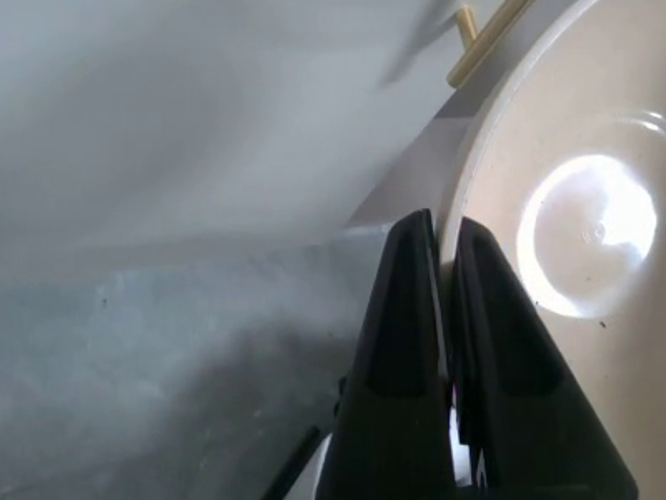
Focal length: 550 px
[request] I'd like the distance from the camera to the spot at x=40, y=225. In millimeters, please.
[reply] 460 millimeters.
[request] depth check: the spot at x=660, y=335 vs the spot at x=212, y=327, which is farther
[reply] The spot at x=212, y=327.
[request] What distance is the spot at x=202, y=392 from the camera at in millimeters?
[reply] 746 millimeters.
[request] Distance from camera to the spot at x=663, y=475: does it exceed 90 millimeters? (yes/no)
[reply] Yes.
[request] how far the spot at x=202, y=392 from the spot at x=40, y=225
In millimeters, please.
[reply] 359 millimeters.
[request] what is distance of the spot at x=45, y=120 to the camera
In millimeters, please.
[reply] 315 millimeters.
